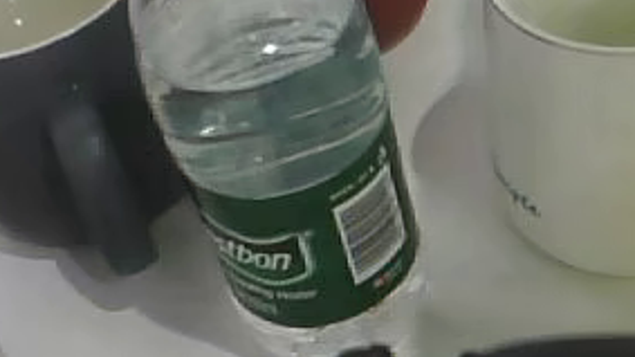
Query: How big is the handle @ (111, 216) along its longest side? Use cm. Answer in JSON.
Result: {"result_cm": 5.5}
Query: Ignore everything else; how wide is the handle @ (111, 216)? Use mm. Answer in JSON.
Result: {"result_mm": 16}
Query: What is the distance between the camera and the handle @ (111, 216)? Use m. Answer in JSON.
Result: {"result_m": 0.326}
